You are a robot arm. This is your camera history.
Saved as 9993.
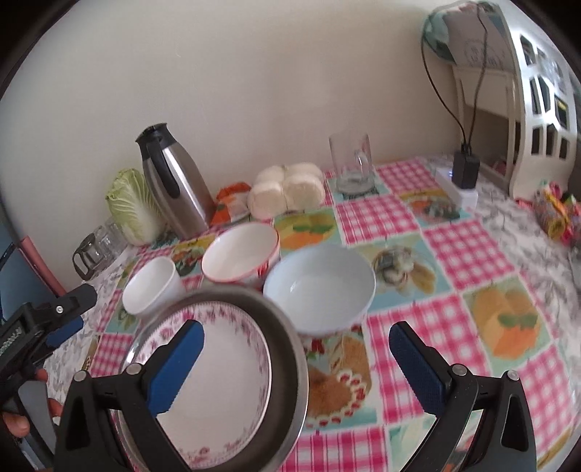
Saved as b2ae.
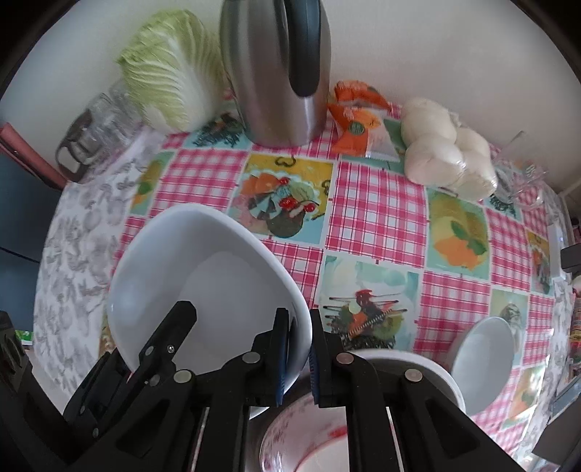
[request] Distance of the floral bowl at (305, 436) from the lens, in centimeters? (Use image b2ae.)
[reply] About 17.1 centimeters
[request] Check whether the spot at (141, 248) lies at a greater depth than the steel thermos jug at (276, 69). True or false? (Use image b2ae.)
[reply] False
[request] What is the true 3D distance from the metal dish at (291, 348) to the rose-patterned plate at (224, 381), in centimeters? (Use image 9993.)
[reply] About 8.7 centimeters
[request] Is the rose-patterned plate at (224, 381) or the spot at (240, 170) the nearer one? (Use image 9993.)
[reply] The rose-patterned plate at (224, 381)
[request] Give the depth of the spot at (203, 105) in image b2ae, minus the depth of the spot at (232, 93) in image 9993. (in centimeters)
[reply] -18.8 centimeters
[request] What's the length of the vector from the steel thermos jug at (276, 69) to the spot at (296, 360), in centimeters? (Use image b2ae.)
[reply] About 24.7 centimeters
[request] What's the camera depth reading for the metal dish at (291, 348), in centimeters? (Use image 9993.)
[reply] About 16.9 centimeters
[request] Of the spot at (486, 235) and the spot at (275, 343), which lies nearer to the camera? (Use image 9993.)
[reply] The spot at (275, 343)
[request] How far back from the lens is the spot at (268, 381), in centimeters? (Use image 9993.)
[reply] About 15.1 centimeters
